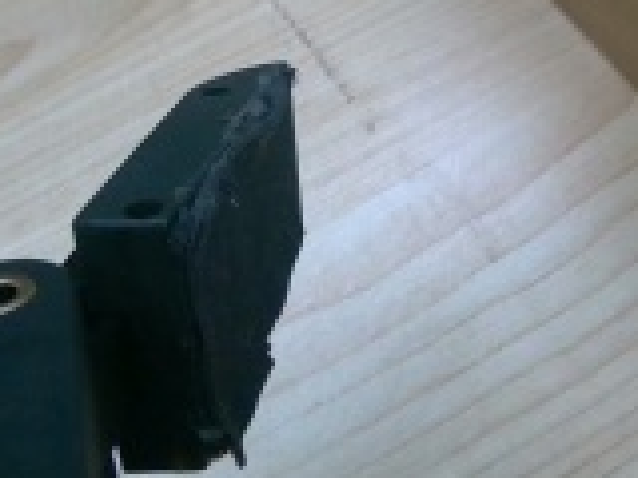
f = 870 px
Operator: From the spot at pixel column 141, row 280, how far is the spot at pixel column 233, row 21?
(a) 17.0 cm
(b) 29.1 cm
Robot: (a)
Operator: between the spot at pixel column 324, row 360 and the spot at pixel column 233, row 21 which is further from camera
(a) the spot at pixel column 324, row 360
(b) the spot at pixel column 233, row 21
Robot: (b)
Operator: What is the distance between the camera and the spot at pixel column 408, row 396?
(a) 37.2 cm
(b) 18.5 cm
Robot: (b)
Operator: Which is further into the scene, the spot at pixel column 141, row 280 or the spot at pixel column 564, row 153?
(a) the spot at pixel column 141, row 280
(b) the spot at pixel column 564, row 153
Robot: (b)
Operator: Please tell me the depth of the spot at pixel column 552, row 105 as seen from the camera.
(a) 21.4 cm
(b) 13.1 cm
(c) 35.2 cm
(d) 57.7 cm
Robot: (a)
